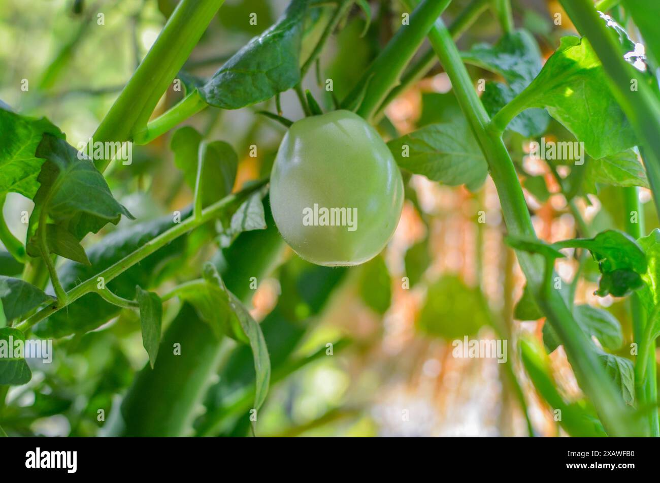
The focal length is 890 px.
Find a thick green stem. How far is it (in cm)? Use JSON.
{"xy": [528, 260], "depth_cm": 30.7}
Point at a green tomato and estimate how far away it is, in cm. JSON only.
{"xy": [335, 190], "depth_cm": 33.5}
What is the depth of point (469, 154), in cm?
40.7
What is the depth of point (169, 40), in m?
0.354
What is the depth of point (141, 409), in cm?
43.8
